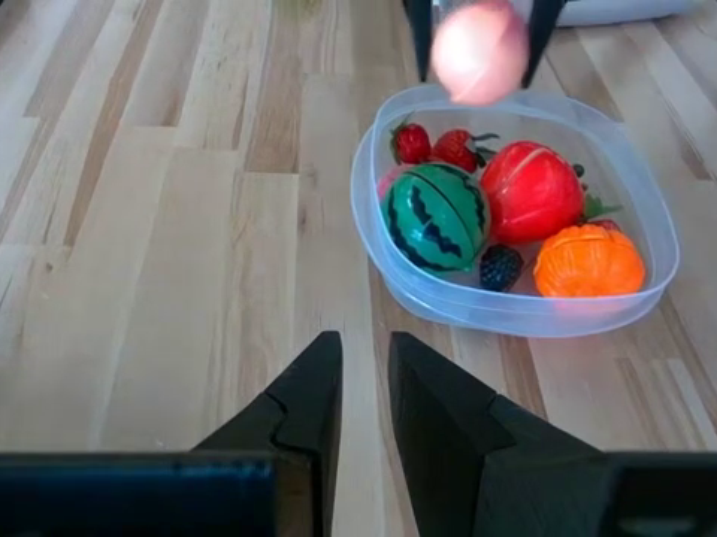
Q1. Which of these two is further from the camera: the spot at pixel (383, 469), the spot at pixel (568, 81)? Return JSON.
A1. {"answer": "spot at pixel (568, 81)"}

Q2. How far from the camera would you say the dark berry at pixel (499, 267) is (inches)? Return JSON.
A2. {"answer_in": 11}

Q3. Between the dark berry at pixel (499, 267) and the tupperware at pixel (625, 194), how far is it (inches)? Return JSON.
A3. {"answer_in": 6}

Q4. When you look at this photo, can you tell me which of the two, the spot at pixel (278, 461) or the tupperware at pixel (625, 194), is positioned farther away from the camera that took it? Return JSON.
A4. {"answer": "tupperware at pixel (625, 194)"}

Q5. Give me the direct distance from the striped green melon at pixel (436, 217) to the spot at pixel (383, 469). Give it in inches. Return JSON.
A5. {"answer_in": 5}

